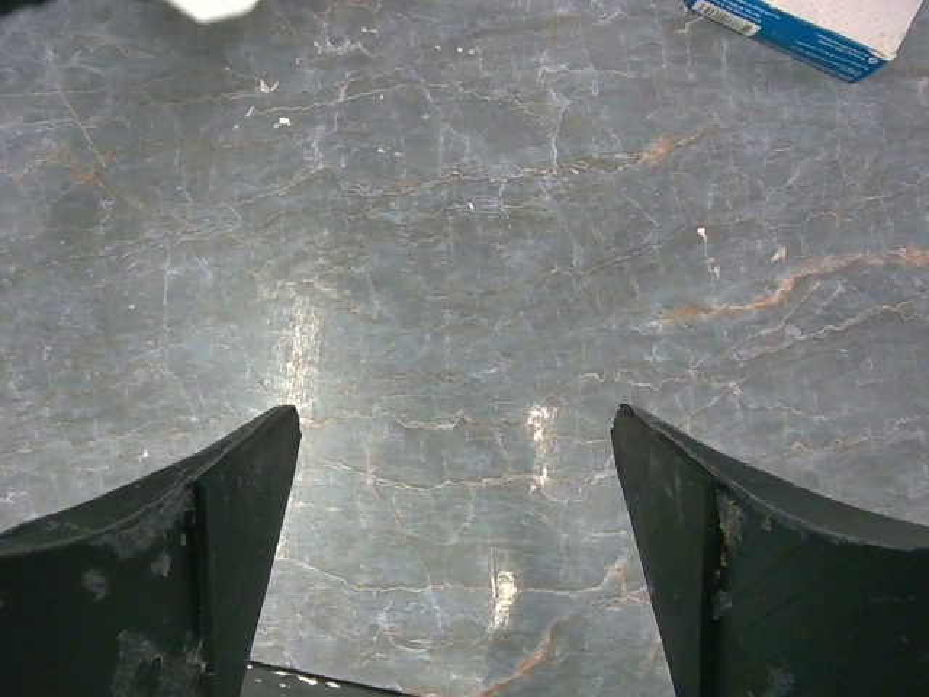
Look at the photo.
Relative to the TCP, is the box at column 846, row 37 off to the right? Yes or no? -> yes
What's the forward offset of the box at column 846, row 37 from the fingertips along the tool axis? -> Roughly 0.235m ahead of the tips.
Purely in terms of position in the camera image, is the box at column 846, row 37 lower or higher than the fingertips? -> The box at column 846, row 37 is higher in the camera image.
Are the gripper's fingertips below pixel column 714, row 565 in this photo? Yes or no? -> No.
